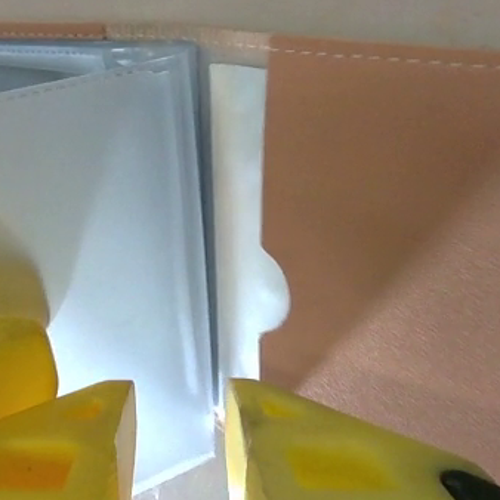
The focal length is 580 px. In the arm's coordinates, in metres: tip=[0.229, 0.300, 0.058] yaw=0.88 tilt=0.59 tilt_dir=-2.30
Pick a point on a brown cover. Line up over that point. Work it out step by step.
Brown cover: at (428, 247)
Spot straight below the gripper: (281, 298)
Error right in the picture ≈ 0.025 m
Error up in the picture ≈ 0.021 m
Picture right, in the arm's axes = (cos(yaw), sin(yaw)) = (cos(0.88), sin(0.88)) = (0.637, 0.771)
Picture up, in the arm's axes = (-sin(yaw), cos(yaw)) = (-0.771, 0.637)
Move = error right * picture right + error up * picture up = 0.025 * (0.637, 0.771) + 0.021 * (-0.771, 0.637) = (0.000, 0.033) m
Goal = tip + move = (0.229, 0.300) + (0.000, 0.033) = (0.229, 0.333) m
Length of the move = sqrt(0.000^2 + 0.033^2) = 0.033 m
Lined up already (within 0.02 m)? 0.033 >= 0.02, so no
